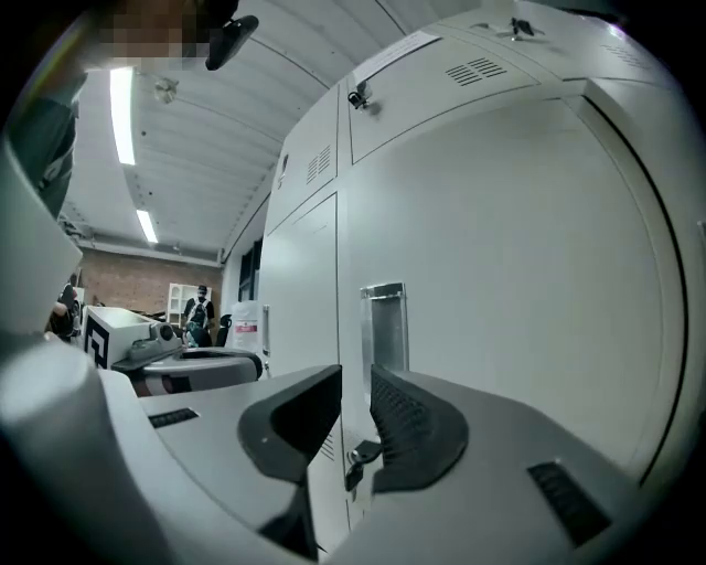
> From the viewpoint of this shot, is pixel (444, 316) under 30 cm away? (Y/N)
Y
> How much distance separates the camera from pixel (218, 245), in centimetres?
322.1
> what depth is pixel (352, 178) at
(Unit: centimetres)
19.9
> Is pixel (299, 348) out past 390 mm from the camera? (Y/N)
N
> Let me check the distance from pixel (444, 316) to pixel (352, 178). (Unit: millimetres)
197
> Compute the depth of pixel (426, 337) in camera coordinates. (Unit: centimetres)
14.1
